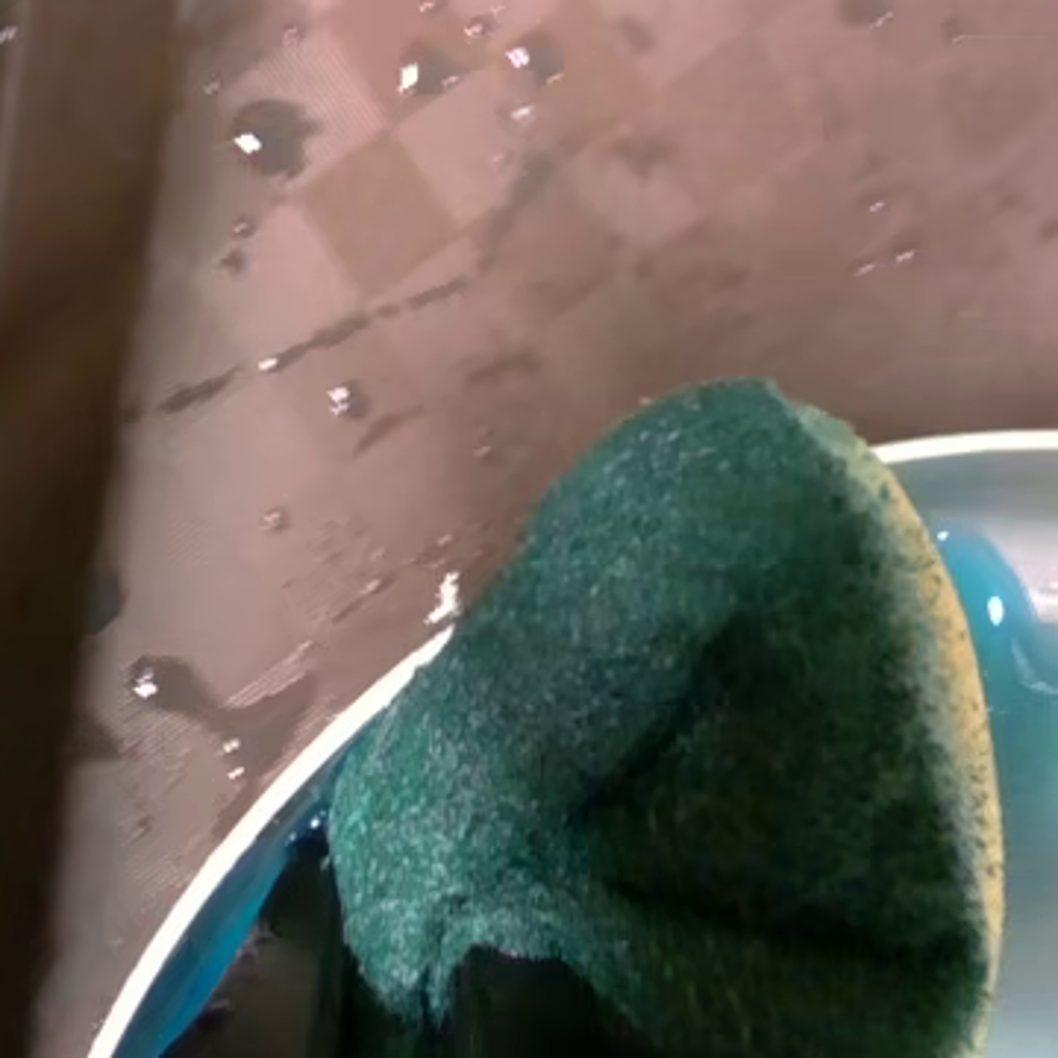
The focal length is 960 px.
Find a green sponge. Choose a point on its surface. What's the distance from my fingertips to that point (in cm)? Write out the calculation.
Where the fingertips would meet: pixel (390, 869), depth: about 9.5 cm
Green sponge: pixel (665, 794), depth: about 7.6 cm
Ahead = object depth - fingertip depth = 7.6 - 9.5 = -1.9 cm
Right of the fingertips: about 2.2 cm
Down from the fingertips: about -1.3 cm
Distance = sqrt(ahead^2 + right^2 + down^2) = sqrt((-1.9)^2 + 2.2^2 + (-1.3)^2) = 3.2 cm
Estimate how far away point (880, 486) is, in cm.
7.9
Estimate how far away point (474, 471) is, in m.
0.099
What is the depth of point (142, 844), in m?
0.099
